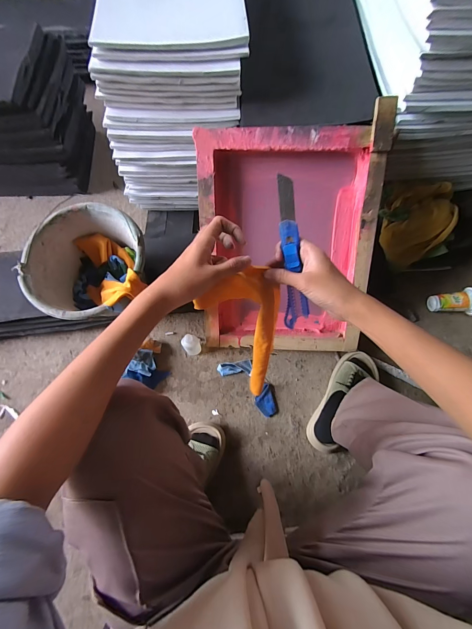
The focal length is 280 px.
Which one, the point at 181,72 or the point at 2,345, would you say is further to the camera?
the point at 2,345

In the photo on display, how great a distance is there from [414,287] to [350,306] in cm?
59.4

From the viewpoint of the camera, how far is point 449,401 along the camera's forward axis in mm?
253

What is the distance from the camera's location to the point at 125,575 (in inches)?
11.29

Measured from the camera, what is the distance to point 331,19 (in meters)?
0.696

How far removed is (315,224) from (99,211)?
1.569 feet

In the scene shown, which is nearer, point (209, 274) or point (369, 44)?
point (209, 274)

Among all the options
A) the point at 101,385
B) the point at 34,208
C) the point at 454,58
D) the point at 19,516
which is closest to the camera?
the point at 19,516

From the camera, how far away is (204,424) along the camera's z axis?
63.6 cm

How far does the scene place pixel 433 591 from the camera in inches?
10.18

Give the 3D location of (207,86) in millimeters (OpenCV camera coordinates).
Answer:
(-58, -465, 570)

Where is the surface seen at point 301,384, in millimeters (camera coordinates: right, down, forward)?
(163, 174, 694)

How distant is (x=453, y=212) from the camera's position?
693 mm

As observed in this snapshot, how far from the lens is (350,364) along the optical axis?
66.4 cm

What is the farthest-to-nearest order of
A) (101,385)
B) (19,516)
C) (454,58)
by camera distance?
(454,58), (101,385), (19,516)

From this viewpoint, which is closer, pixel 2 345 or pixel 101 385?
pixel 101 385

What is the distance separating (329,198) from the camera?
1.988 feet

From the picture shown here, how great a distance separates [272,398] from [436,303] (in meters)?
0.498

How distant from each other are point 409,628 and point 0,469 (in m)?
0.307

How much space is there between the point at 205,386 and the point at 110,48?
0.712 meters

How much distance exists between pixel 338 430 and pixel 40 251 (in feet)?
2.315

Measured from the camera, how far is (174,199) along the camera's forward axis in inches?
31.25

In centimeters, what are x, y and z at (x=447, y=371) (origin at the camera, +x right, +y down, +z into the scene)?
(18.7, 5.1, 24.7)
